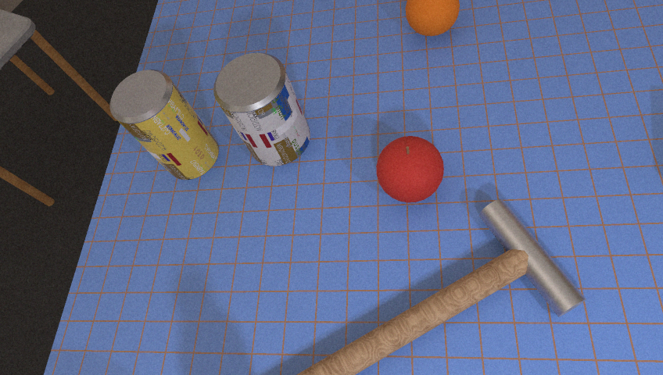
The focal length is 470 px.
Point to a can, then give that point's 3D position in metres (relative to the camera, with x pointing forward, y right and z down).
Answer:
(263,108), at (0.443, -0.064, -0.075)

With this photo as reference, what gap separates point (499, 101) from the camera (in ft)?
1.698

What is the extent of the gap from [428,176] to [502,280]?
11.1 centimetres

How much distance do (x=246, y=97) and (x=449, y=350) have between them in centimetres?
29.4

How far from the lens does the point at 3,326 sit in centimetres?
144.2

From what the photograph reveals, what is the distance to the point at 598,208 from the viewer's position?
1.450 ft

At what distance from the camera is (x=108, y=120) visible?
176.7 cm

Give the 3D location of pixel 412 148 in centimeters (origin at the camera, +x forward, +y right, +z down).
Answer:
(44.1, 7.6, -3.6)

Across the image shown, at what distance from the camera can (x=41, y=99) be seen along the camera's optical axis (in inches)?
74.62

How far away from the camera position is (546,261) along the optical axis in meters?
0.403

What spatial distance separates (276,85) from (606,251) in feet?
1.106

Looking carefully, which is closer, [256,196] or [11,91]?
[256,196]

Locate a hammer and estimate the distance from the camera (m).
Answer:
(463,295), 0.405 m

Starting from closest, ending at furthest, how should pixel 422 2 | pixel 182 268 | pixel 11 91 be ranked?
1. pixel 182 268
2. pixel 422 2
3. pixel 11 91

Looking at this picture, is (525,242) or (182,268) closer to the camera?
(525,242)

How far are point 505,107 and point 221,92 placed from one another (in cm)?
30.1

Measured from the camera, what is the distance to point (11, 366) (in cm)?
137.6

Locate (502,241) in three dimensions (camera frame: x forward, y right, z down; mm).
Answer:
(428, 156, 49)

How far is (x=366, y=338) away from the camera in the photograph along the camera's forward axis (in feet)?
1.329
